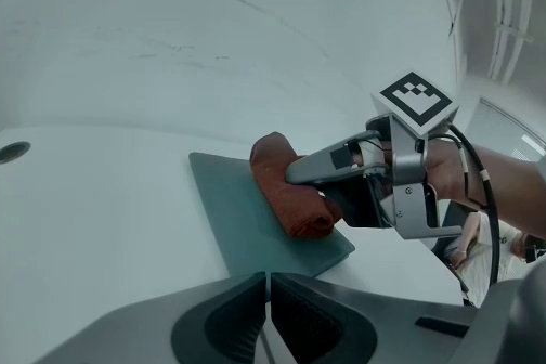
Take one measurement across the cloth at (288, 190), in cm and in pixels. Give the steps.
Real size: about 14.7 cm
Edge pixels: (254, 144), (324, 237)
Apparent size = sqrt((324 - 254)^2 + (237 - 144)^2) = 116 px
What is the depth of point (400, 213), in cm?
12.3
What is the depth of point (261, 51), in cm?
30.4
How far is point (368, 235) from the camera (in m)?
0.267
